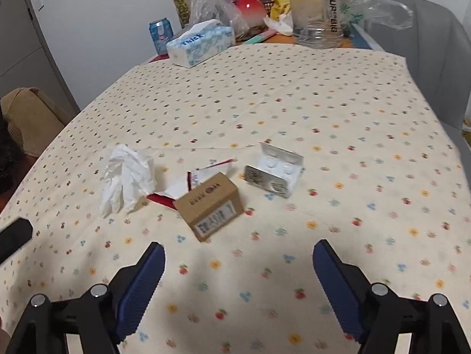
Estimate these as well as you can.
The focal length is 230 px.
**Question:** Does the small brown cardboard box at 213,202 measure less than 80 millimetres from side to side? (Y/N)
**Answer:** Y.

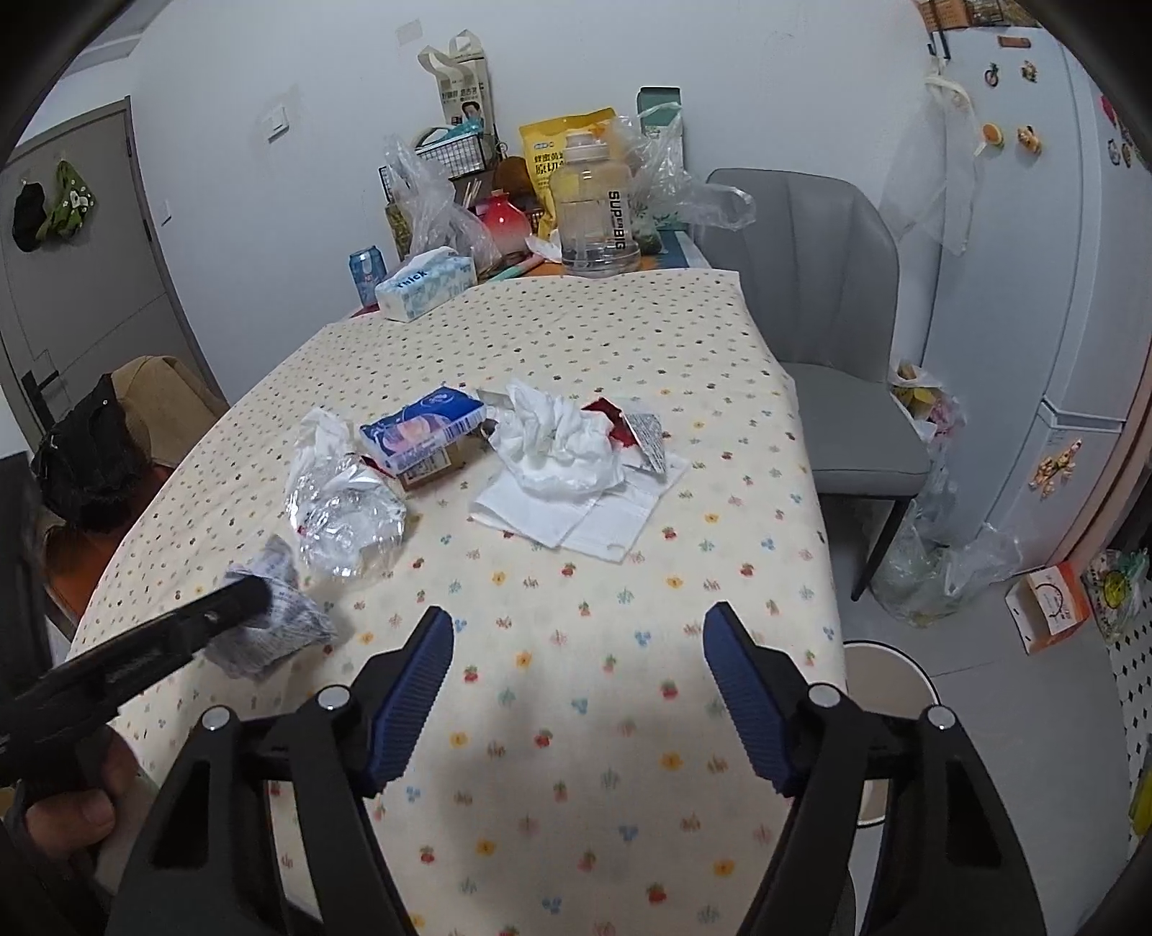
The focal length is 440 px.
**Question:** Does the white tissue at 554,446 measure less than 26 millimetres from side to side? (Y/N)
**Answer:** N.

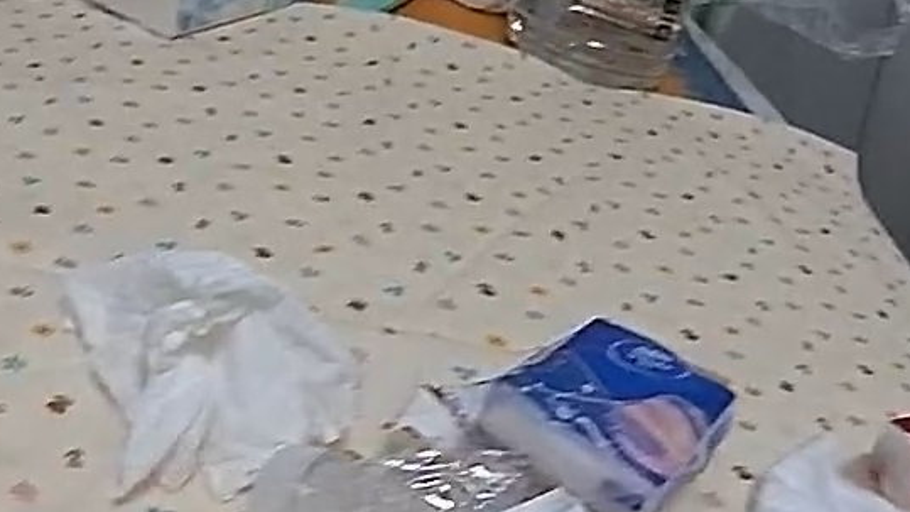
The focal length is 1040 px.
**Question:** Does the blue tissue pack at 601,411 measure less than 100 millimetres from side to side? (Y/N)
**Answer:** Y.

